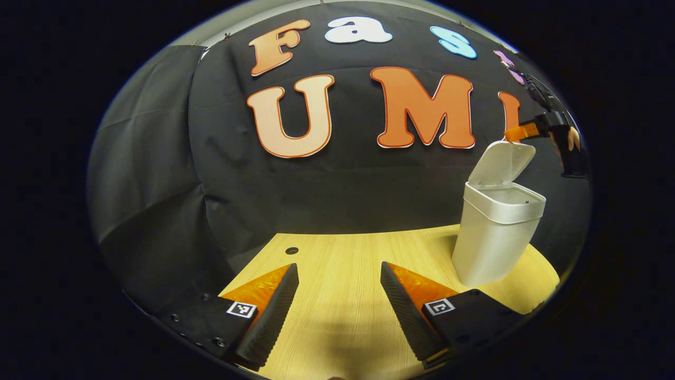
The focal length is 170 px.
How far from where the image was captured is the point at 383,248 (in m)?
0.58

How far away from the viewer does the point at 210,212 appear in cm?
53.7

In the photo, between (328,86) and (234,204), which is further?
(234,204)

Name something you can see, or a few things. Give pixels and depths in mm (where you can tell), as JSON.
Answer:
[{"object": "bin", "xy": [495, 235]}, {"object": "table", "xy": [347, 258], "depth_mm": 556}]

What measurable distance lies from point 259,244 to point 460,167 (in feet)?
3.07

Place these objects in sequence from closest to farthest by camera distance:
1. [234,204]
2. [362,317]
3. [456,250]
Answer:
[362,317], [456,250], [234,204]

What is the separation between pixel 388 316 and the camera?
29.8cm

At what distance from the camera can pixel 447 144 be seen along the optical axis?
0.46 metres

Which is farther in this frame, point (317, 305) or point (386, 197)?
point (386, 197)

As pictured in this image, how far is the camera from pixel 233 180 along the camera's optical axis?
57.5cm

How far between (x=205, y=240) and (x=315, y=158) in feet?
1.88

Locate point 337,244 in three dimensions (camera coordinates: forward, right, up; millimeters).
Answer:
(645, 1, -230)

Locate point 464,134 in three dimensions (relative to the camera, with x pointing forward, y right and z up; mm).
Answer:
(428, 442, 235)

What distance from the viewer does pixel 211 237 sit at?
0.54 metres

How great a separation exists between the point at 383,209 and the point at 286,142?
17.11 inches

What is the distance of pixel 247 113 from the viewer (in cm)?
48.6

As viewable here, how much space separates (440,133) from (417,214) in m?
0.35

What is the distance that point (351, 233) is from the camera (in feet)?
2.24
